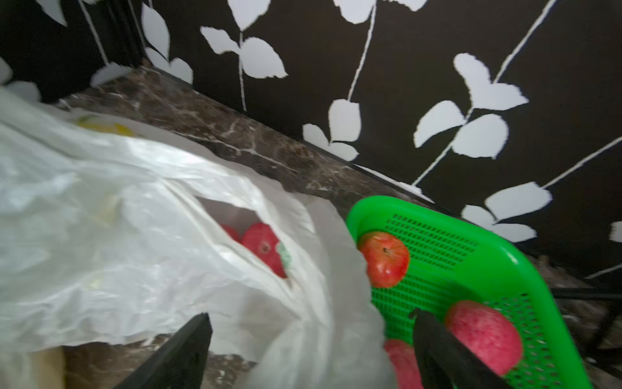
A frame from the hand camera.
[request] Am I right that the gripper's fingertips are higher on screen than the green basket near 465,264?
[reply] no
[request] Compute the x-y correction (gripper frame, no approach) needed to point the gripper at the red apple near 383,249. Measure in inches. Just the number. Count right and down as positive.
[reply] 3.8, 4.0
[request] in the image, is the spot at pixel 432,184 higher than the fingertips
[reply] yes
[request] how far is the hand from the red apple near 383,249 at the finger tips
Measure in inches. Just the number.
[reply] 8.9
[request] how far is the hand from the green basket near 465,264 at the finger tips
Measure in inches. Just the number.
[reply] 13.3
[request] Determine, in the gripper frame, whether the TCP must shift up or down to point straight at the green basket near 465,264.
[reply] down
